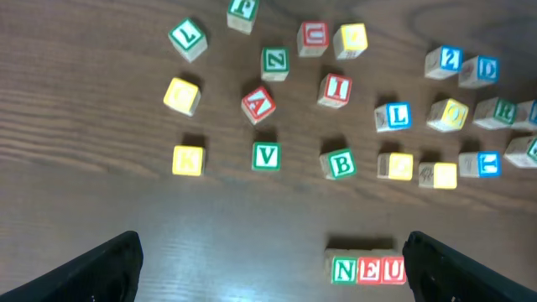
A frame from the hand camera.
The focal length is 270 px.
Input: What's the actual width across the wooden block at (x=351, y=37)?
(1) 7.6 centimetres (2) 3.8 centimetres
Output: 2
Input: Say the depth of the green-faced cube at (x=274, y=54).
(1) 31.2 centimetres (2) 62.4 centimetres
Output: 1
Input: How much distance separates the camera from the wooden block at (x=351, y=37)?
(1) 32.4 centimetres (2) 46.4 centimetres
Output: 1
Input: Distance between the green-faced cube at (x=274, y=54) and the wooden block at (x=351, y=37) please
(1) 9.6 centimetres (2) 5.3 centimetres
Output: 1
